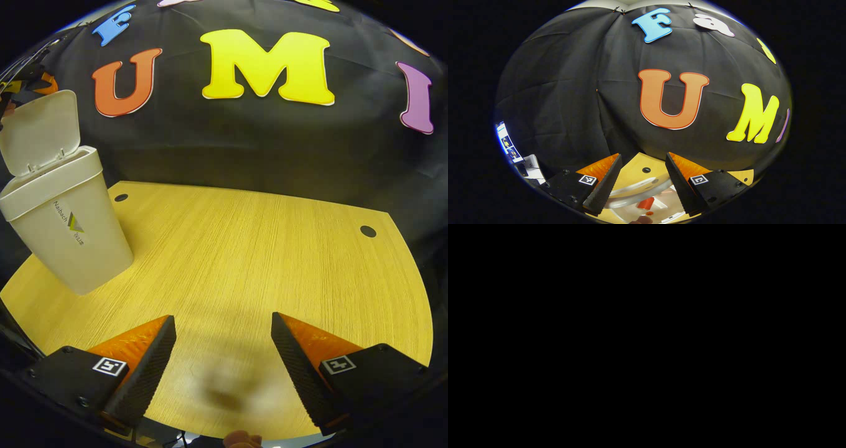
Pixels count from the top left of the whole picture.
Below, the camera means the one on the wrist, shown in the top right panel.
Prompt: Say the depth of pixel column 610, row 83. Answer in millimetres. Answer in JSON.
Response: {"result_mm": 498}

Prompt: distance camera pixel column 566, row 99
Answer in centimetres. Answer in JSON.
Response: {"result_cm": 41.4}

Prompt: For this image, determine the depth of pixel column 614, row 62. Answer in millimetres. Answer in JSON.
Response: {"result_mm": 458}

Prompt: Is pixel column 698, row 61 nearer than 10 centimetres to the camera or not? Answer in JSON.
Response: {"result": false}

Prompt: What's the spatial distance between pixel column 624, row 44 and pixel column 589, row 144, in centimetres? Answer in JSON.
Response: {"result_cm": 73.4}

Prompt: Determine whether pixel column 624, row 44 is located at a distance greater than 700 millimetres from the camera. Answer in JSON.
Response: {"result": false}

